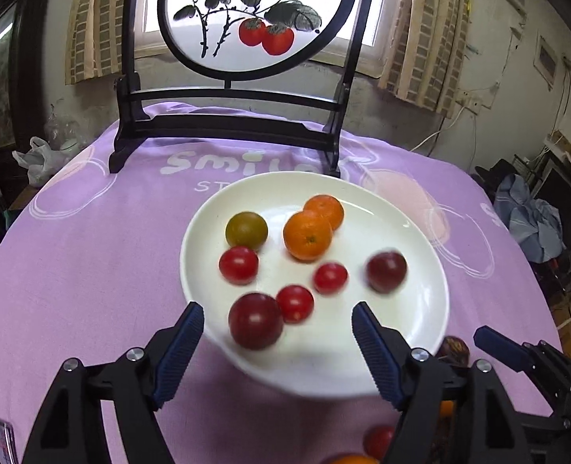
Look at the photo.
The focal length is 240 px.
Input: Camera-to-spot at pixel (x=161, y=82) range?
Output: approximately 783mm
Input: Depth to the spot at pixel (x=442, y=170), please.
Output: approximately 466mm
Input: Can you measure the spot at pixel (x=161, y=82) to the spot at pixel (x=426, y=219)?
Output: approximately 1057mm
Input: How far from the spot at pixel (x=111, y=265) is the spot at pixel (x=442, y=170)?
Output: approximately 624mm
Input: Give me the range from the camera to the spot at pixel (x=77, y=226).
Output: approximately 210mm
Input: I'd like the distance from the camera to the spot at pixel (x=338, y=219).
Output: approximately 253mm
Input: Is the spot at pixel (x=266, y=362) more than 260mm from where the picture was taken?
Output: no
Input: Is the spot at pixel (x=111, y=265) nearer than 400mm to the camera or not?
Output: yes
